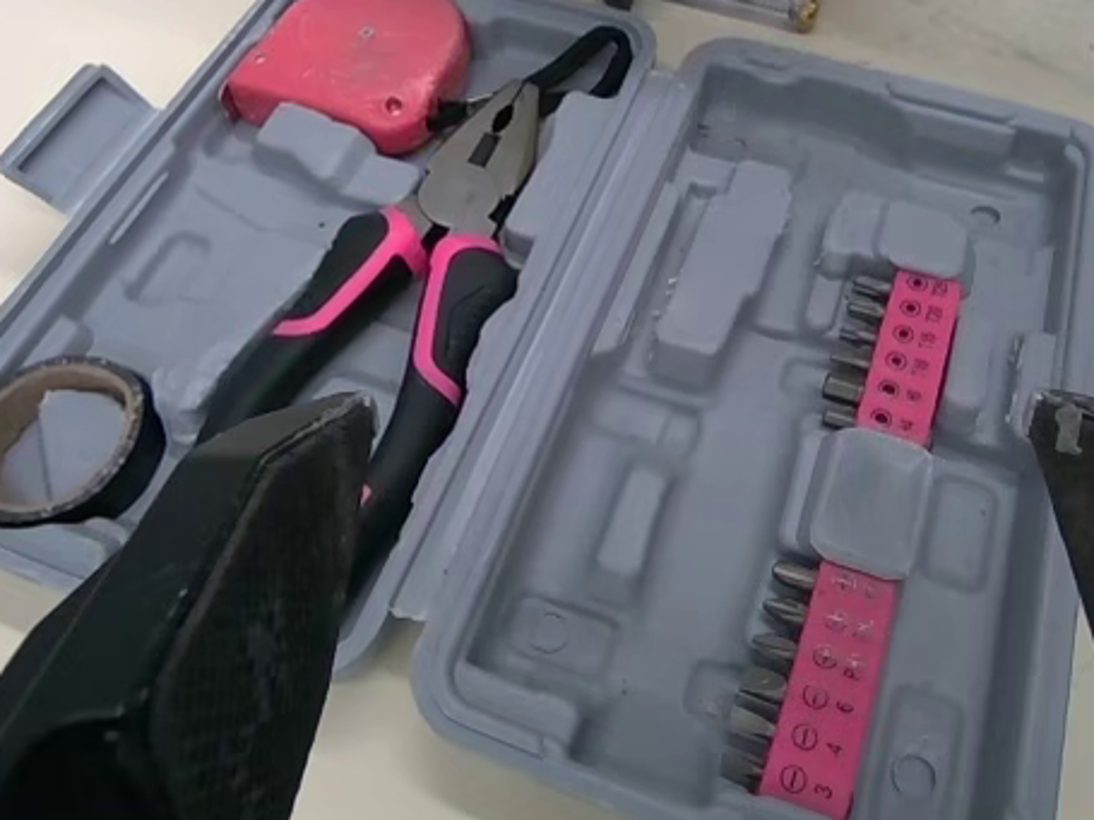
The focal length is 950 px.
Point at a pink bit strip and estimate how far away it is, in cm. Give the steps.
Position in the image: (842, 652)
Edge pixels: (803, 807), (864, 575)
Apparent size = sqrt((864 - 803)**2 + (807 - 575)**2) = 240 px
Real size ~ 4.5 cm
Depth = focal length * real size / apparent size = 950 * 4.5 / 240 = 17.8 cm
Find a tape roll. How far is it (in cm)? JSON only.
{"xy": [99, 496], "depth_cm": 20.6}
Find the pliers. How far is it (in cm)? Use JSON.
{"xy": [436, 234], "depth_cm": 24.6}
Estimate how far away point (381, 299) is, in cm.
23.5
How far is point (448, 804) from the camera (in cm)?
18.5
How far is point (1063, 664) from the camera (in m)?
0.182
